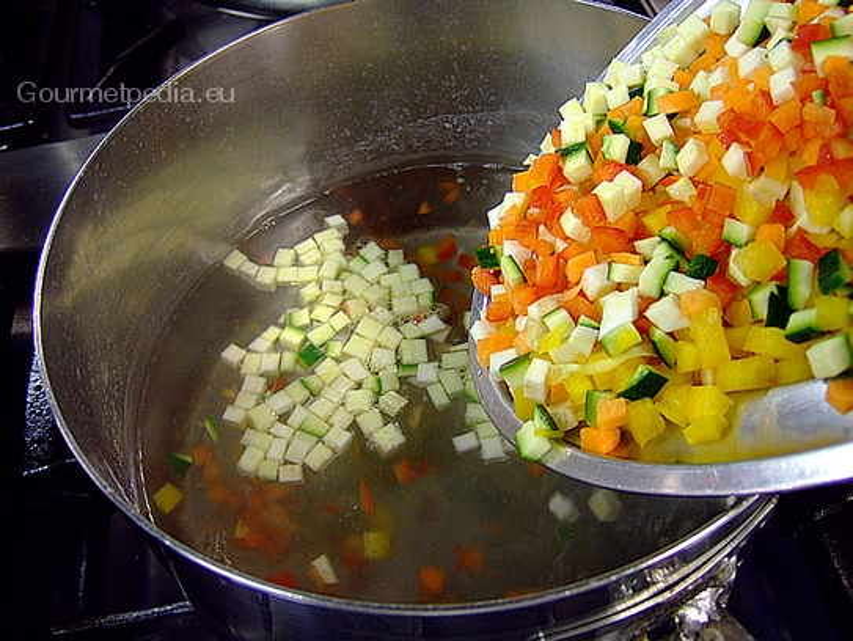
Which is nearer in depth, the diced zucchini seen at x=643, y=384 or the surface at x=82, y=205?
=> That would be the diced zucchini seen at x=643, y=384.
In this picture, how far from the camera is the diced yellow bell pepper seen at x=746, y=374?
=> 12.3 inches.
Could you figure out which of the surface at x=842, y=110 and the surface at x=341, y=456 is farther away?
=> It would be the surface at x=341, y=456.
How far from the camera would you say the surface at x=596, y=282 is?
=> 13.5 inches or so.
